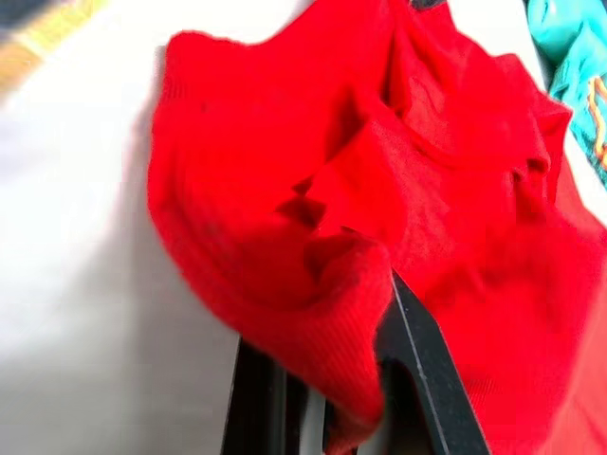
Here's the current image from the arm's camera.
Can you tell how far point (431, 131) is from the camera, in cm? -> Looks like 15.5cm.
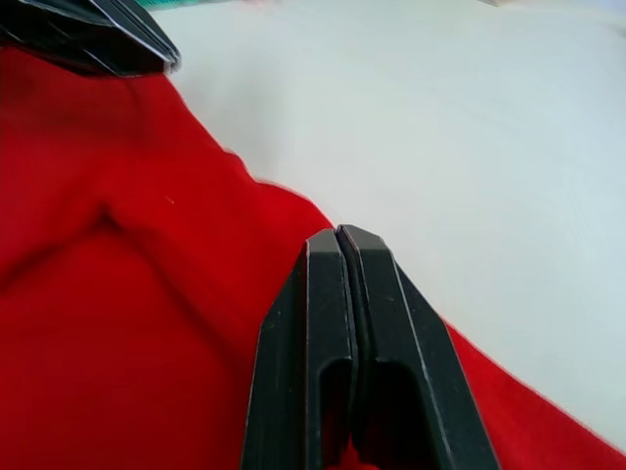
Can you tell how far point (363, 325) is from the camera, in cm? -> Looks like 6.1cm.
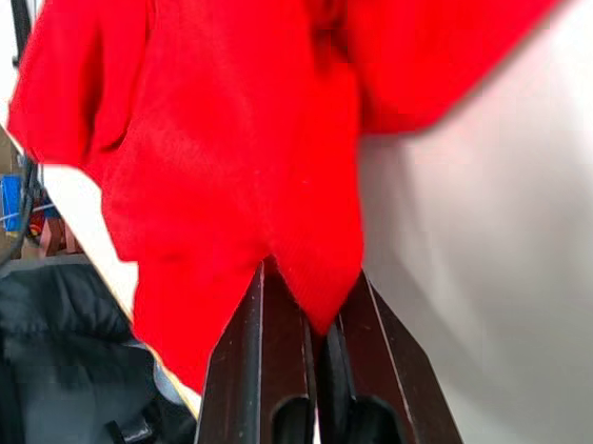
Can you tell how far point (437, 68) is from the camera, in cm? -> Looks like 7.9cm.
